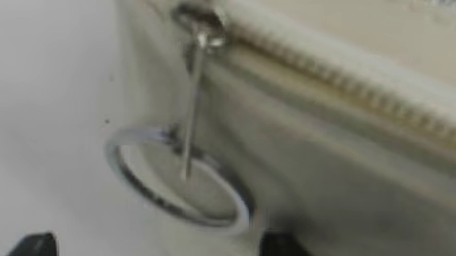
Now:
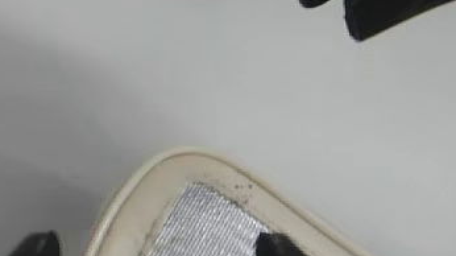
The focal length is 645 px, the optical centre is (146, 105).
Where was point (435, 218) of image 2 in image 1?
out of view
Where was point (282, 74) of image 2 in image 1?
out of view
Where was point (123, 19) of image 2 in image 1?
out of view
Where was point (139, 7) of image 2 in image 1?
out of view
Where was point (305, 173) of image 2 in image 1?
out of view
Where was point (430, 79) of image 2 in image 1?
out of view
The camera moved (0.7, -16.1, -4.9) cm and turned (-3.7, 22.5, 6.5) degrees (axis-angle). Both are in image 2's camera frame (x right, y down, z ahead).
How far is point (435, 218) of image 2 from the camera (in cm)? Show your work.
In image 1: out of view, so can't triangulate
Depth ≈ 37.2 cm
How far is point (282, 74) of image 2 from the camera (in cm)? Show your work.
In image 1: out of view, so can't triangulate
Depth ≈ 39.5 cm
